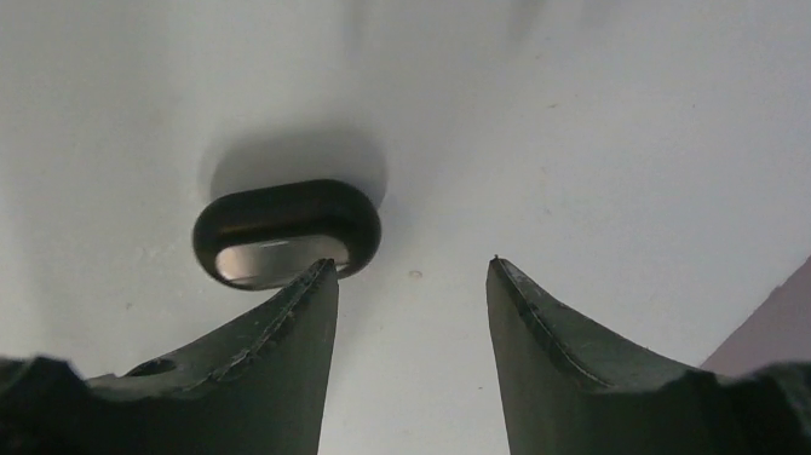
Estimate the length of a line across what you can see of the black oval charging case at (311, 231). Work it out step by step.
Actual size ≈ 6.6 cm
Edge pixels: (194, 249), (379, 221)
Apparent size = sqrt((379 - 194)^2 + (249 - 221)^2) = 187 px
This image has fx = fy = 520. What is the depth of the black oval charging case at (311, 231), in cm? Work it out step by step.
Depth = focal length * actual size / apparent size = 520 * 6.6 / 187 = 18.4 cm
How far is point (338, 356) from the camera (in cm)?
25.1
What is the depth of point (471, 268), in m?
0.216
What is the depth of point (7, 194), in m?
0.189
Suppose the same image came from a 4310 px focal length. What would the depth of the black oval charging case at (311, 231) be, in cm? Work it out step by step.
Depth = focal length * actual size / apparent size = 4310 * 6.6 / 187 = 152.1 cm
